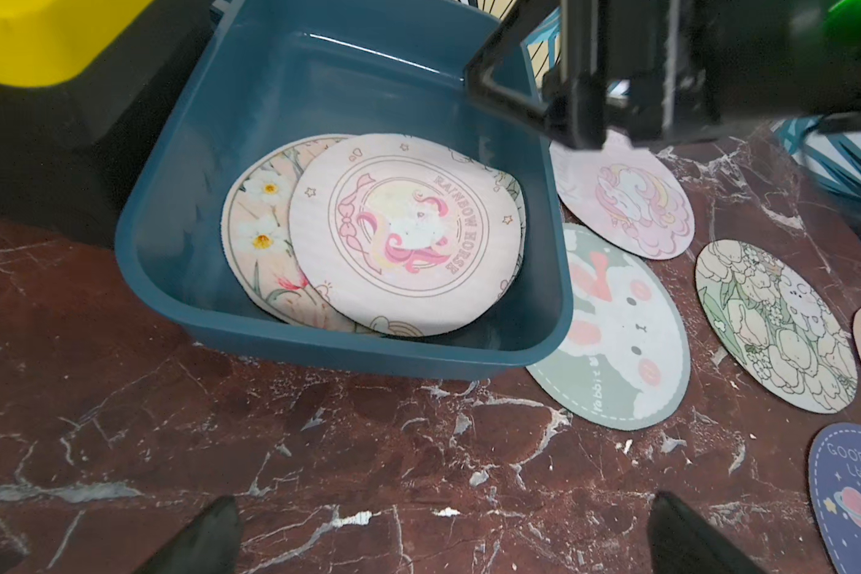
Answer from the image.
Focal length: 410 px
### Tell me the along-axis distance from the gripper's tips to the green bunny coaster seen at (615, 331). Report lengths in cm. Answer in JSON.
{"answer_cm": 22.7}

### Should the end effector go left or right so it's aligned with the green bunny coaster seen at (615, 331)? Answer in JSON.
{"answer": "right"}

